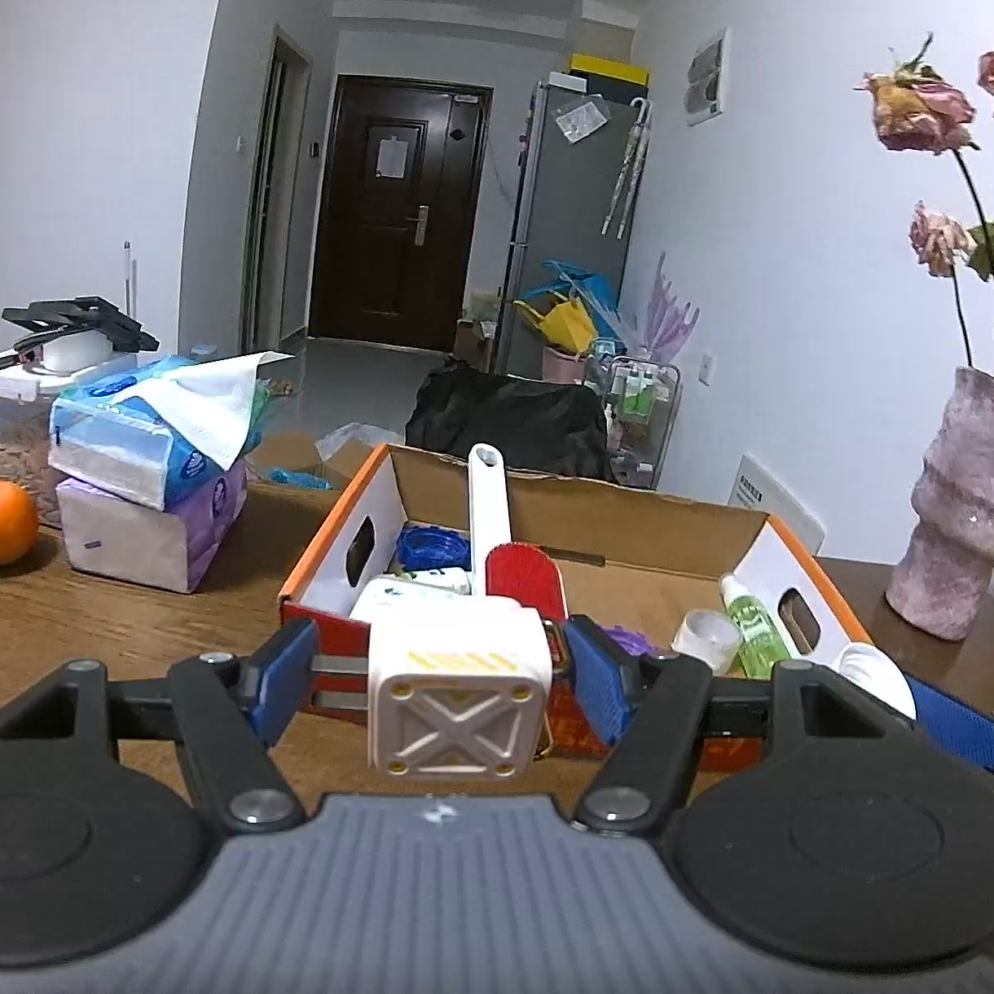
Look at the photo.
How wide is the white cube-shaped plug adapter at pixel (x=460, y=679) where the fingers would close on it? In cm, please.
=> 3.7
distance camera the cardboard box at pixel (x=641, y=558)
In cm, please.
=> 48.0
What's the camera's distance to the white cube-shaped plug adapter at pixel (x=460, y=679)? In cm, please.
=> 11.9
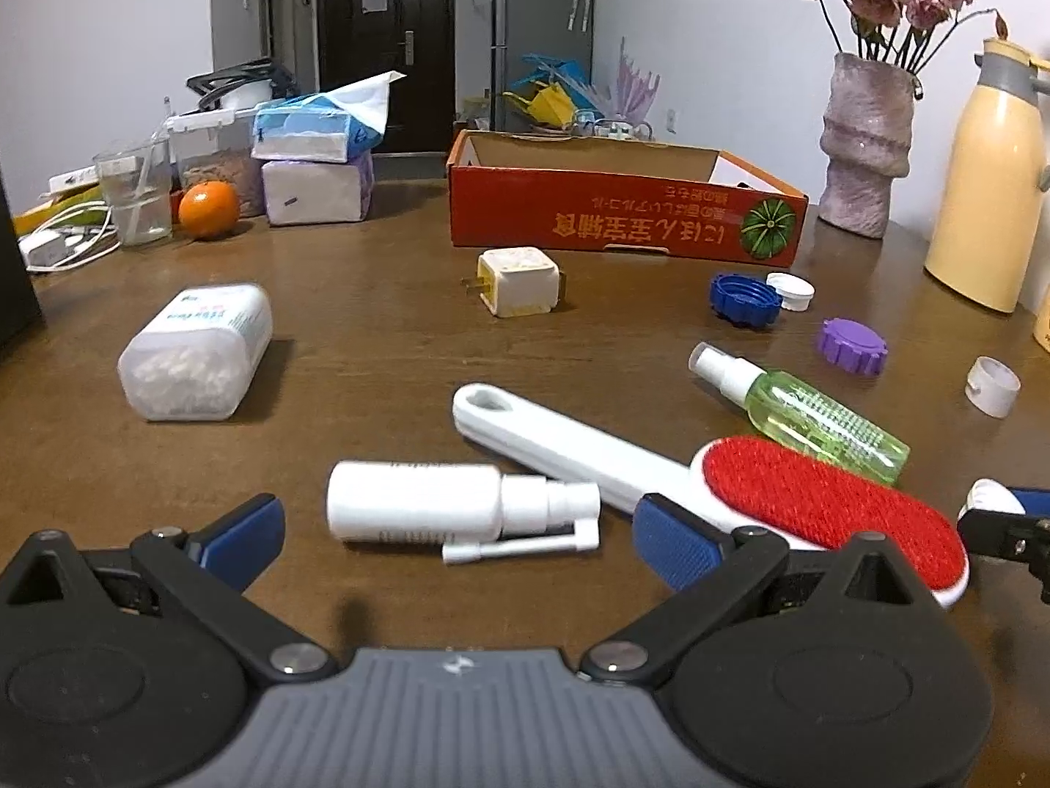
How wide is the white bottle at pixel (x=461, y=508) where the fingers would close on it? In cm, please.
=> 3.5
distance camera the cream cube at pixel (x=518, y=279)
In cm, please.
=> 33.9
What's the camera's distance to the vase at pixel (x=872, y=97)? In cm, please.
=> 48.0
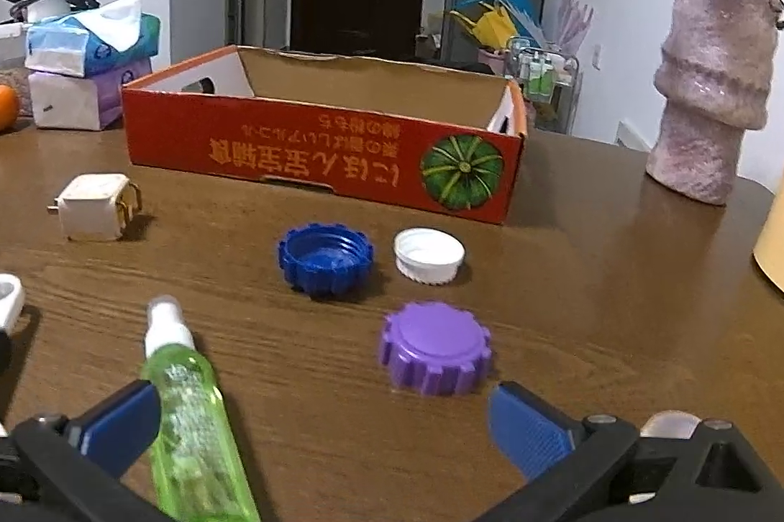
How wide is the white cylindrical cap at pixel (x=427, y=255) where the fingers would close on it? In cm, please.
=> 4.2
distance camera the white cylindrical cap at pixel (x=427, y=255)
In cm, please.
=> 31.5
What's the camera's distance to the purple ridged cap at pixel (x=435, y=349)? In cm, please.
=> 24.0
